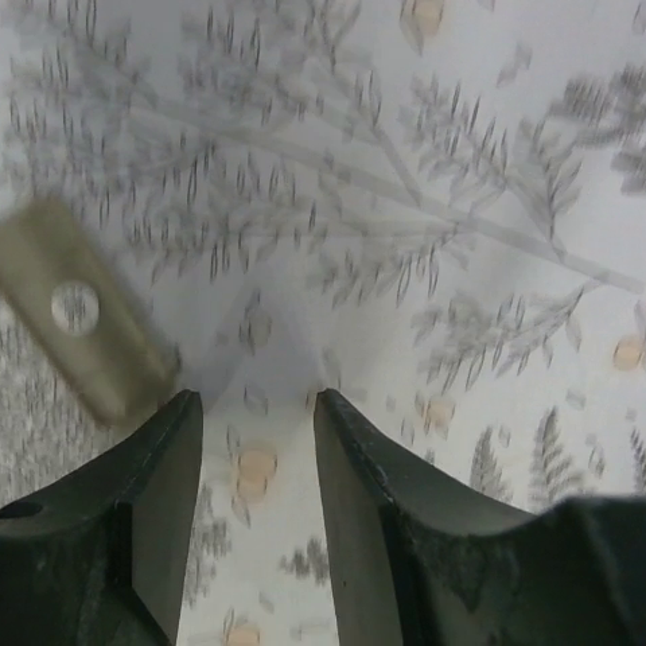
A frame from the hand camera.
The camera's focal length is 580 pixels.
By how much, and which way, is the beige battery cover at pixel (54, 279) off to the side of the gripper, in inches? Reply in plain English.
To be in line with the beige battery cover at pixel (54, 279), the fingertips should slide 2 inches to the left.

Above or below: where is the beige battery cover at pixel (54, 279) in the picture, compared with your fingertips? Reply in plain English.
The beige battery cover at pixel (54, 279) appears above the fingertips in the picture.

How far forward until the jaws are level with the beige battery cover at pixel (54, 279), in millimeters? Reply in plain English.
The along-axis distance from the fingertips to the beige battery cover at pixel (54, 279) works out to 16 millimeters.

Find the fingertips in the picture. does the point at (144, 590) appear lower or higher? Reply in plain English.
In the picture, the point at (144, 590) appears lower than the fingertips.

